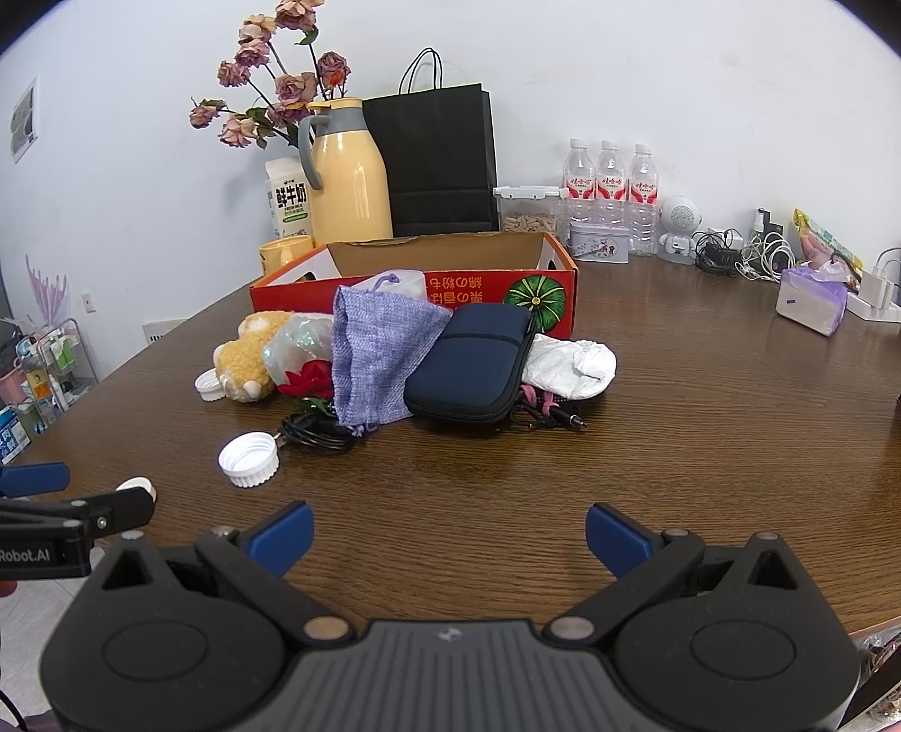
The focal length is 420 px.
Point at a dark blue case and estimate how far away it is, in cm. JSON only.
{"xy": [467, 379], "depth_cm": 26.5}
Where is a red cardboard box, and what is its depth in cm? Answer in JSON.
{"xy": [471, 258], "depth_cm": 57.0}
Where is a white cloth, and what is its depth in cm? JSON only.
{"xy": [574, 369], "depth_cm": 28.1}
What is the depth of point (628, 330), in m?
0.41
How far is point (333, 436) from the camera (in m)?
0.27
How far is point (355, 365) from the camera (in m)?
0.25
